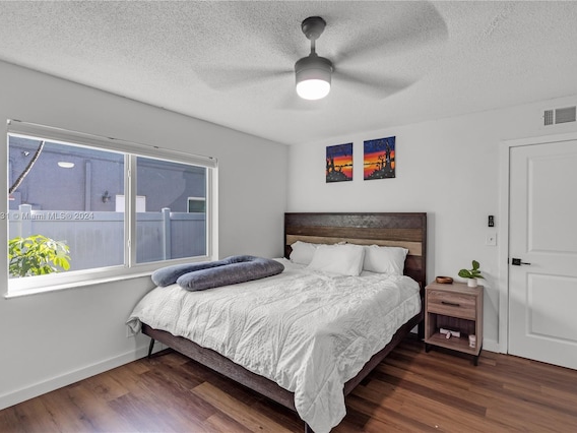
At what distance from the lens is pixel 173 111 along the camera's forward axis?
122 inches

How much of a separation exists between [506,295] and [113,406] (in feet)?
11.4

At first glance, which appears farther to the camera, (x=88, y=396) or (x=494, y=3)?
(x=88, y=396)

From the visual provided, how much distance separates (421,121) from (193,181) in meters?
2.63

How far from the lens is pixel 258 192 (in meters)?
4.11

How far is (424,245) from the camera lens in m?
3.32

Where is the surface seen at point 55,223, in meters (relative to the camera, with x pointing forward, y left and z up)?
(2.47, 1.88, -0.05)

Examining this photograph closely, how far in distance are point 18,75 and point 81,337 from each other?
201 centimetres

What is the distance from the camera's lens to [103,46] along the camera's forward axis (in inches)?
75.0

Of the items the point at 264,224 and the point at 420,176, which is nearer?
the point at 420,176

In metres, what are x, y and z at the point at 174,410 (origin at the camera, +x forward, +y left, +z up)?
(2.09, 0.78, -1.32)

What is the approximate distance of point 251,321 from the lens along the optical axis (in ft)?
6.62

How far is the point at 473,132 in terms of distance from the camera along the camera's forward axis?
3.11m

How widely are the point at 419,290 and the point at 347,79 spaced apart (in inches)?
86.7

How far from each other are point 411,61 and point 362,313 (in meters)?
1.76

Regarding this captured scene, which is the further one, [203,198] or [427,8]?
[203,198]

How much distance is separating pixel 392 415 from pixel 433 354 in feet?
3.83

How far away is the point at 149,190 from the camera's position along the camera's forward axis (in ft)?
10.1

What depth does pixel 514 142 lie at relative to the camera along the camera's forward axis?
9.50ft

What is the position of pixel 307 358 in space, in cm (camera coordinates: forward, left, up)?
(170, -10, -79)

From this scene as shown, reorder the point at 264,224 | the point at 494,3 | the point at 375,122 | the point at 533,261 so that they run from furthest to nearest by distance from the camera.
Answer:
the point at 264,224 > the point at 375,122 > the point at 533,261 > the point at 494,3

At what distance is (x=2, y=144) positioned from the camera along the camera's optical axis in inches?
83.8

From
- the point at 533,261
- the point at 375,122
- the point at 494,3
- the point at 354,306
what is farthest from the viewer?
the point at 375,122
